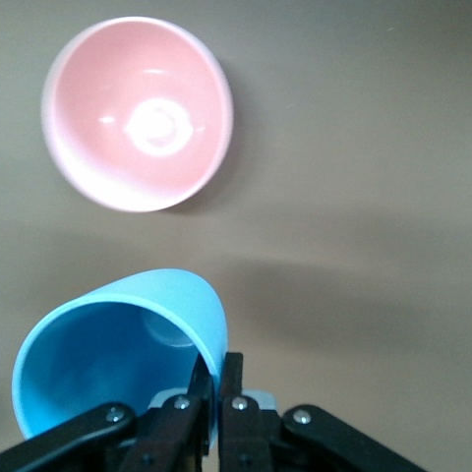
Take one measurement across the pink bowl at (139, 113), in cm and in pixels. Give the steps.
Real size: about 13.9 cm
Edges: (42, 114), (232, 114)
Size in the image = 232 - 42 = 190 px
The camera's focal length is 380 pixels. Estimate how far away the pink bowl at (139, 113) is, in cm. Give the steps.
Distance = focal length * real size / size in the image = 380 * 13.9 / 190 = 27.8 cm
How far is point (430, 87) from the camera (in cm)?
30.6
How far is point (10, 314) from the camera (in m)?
0.37
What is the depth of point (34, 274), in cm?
35.9
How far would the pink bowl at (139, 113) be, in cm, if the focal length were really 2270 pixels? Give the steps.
Distance = focal length * real size / size in the image = 2270 * 13.9 / 190 = 166.1 cm
